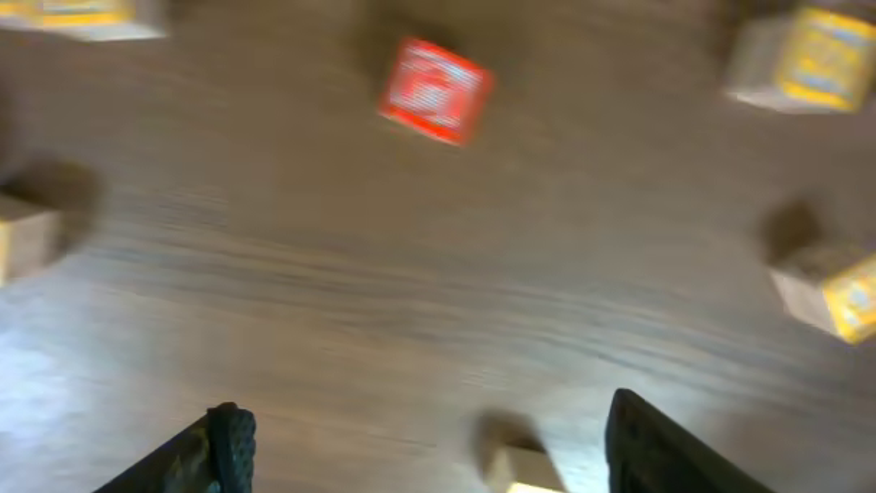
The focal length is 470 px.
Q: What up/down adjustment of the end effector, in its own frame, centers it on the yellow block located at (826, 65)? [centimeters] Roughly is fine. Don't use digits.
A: up: six centimetres
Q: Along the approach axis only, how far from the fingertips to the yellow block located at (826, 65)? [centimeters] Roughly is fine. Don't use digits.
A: thirteen centimetres
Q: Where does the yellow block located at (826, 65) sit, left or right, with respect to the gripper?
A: right
